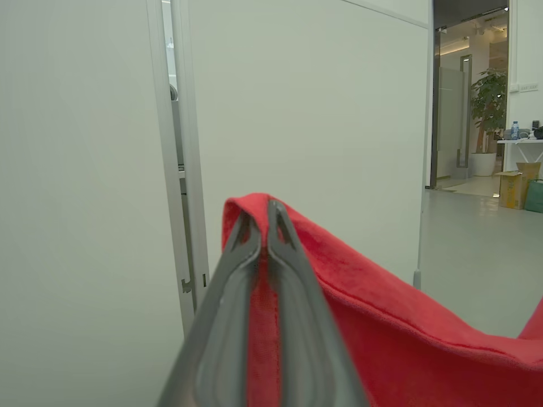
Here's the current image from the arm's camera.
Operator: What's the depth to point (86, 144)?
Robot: It's about 519 mm away.
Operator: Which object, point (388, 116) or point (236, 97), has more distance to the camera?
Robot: Point (388, 116) is deeper.
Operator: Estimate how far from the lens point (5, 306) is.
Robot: Somewhere near 474 mm.
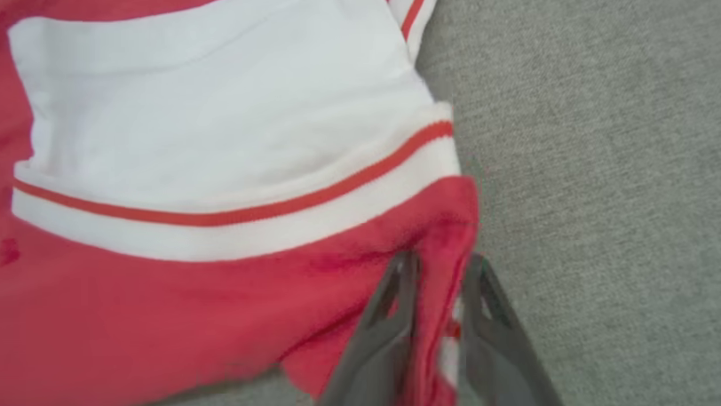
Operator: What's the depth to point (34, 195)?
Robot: It's about 153 mm away.
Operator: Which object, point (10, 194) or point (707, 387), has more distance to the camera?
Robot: Point (10, 194) is deeper.
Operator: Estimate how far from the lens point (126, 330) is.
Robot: Somewhere near 131 mm.
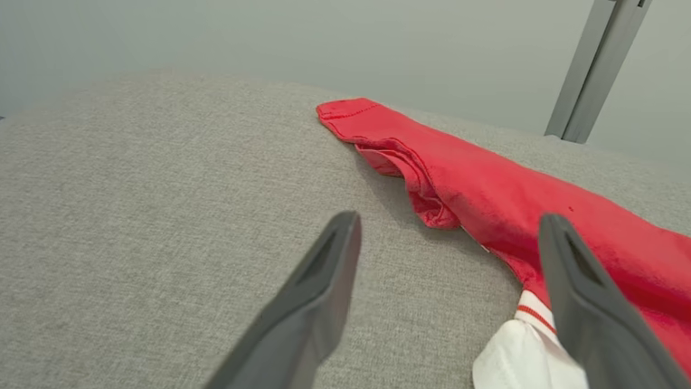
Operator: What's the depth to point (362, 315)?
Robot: It's about 214 mm away.
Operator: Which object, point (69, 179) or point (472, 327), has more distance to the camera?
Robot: Point (69, 179) is deeper.
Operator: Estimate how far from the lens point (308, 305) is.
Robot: Somewhere near 80 mm.
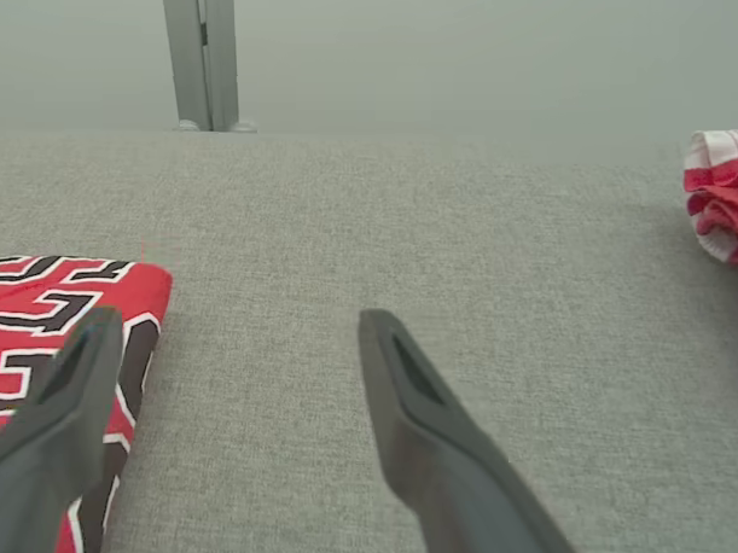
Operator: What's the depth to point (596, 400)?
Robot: It's about 245 mm away.
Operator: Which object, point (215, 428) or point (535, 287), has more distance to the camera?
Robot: Point (535, 287) is deeper.
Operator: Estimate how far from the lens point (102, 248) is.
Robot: Somewhere near 281 mm.
